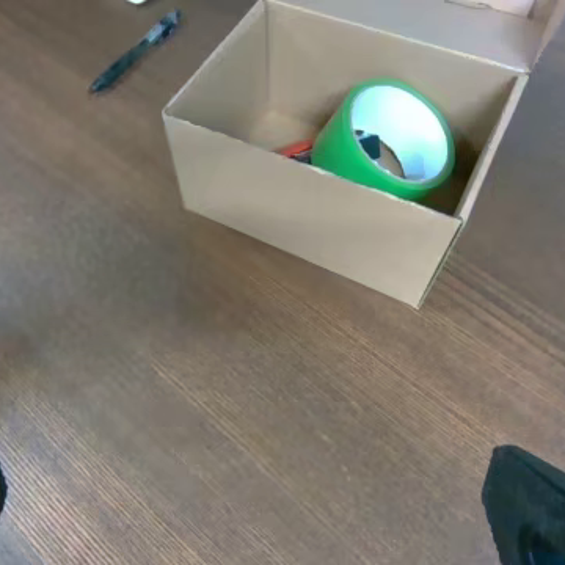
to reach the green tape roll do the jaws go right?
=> Yes.
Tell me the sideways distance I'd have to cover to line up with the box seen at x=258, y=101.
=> 0.8 centimeters right.
